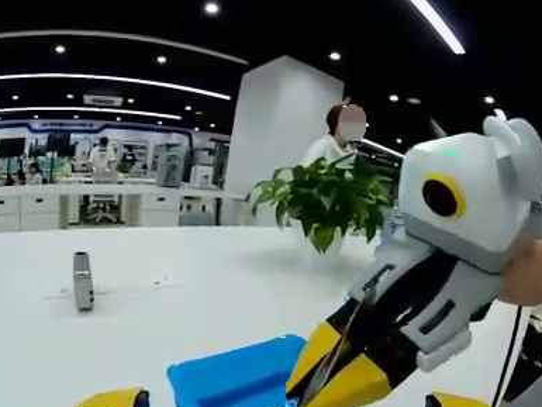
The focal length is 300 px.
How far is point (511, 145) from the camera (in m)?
0.110
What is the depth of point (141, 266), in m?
0.625
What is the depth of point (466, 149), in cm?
12.2
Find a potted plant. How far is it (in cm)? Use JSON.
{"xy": [317, 200], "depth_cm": 75.0}
